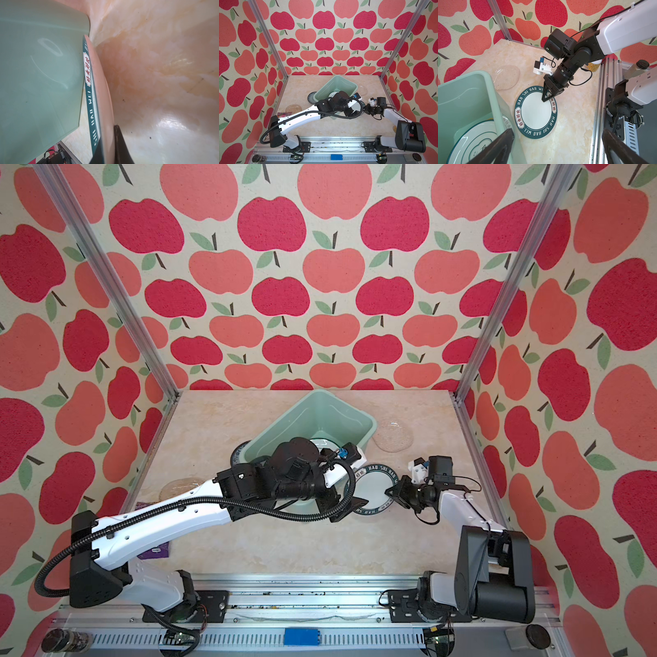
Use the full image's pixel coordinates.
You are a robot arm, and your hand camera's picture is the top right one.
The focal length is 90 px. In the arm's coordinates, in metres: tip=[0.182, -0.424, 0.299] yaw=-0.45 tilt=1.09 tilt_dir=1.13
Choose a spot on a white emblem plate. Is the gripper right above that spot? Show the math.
White emblem plate: at (474, 140)
Going straight down, the gripper lands at: (558, 146)
Gap right in the picture ≈ -0.278 m
Gap up in the picture ≈ 0.015 m
Picture right, in the arm's axes = (cos(yaw), sin(yaw)) = (cos(-0.45), sin(-0.45)) = (0.900, -0.435)
Picture up, in the arm's axes = (-sin(yaw), cos(yaw)) = (0.435, 0.900)
Move = gap right * picture right + gap up * picture up = -0.278 * (0.900, -0.435) + 0.015 * (0.435, 0.900) = (-0.244, 0.134) m
Goal = tip + move = (0.182, -0.424) + (-0.244, 0.134) = (-0.062, -0.290) m
Distance to move = sqrt((-0.244)^2 + 0.134^2) = 0.278 m
Lined up (within 0.02 m)? 0.278 >= 0.02, so no
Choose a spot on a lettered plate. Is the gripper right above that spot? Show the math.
Lettered plate: at (536, 112)
Going straight down, the gripper lands at: (558, 146)
Gap right in the picture ≈ -0.090 m
Gap up in the picture ≈ 0.111 m
Picture right, in the arm's axes = (cos(yaw), sin(yaw)) = (cos(-0.45), sin(-0.45)) = (0.900, -0.435)
Picture up, in the arm's axes = (-sin(yaw), cos(yaw)) = (0.435, 0.900)
Move = gap right * picture right + gap up * picture up = -0.090 * (0.900, -0.435) + 0.111 * (0.435, 0.900) = (-0.033, 0.139) m
Goal = tip + move = (0.182, -0.424) + (-0.033, 0.139) = (0.149, -0.285) m
Distance to move = sqrt((-0.033)^2 + 0.139^2) = 0.143 m
Lined up (within 0.02 m)? 0.143 >= 0.02, so no
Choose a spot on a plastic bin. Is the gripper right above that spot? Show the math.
Plastic bin: at (470, 79)
Going straight down, the gripper lands at: (558, 146)
Gap right in the picture ≈ -0.246 m
Gap up in the picture ≈ 0.143 m
Picture right, in the arm's axes = (cos(yaw), sin(yaw)) = (cos(-0.45), sin(-0.45)) = (0.900, -0.435)
Picture up, in the arm's axes = (-sin(yaw), cos(yaw)) = (0.435, 0.900)
Move = gap right * picture right + gap up * picture up = -0.246 * (0.900, -0.435) + 0.143 * (0.435, 0.900) = (-0.159, 0.236) m
Goal = tip + move = (0.182, -0.424) + (-0.159, 0.236) = (0.023, -0.188) m
Distance to move = sqrt((-0.159)^2 + 0.236^2) = 0.285 m
Lined up (within 0.02 m)? 0.285 >= 0.02, so no
